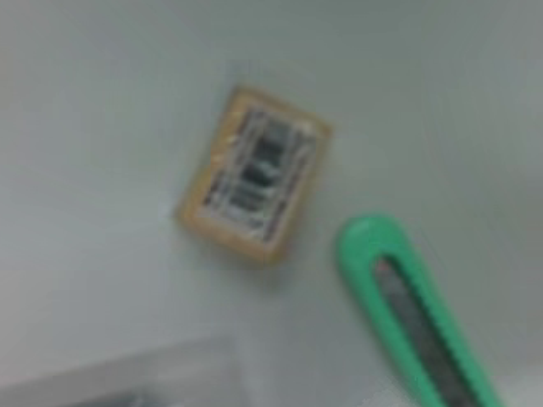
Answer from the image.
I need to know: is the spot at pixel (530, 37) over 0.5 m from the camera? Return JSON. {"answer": false}
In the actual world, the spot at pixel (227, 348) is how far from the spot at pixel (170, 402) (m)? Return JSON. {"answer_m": 0.016}
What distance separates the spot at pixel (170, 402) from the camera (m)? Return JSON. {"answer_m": 0.207}
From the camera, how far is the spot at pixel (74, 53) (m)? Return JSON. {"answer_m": 0.211}
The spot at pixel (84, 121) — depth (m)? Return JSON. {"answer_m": 0.210}
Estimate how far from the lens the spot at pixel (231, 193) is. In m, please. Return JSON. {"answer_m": 0.200}
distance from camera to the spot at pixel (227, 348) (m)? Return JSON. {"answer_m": 0.210}
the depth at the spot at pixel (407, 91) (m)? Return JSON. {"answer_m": 0.216}
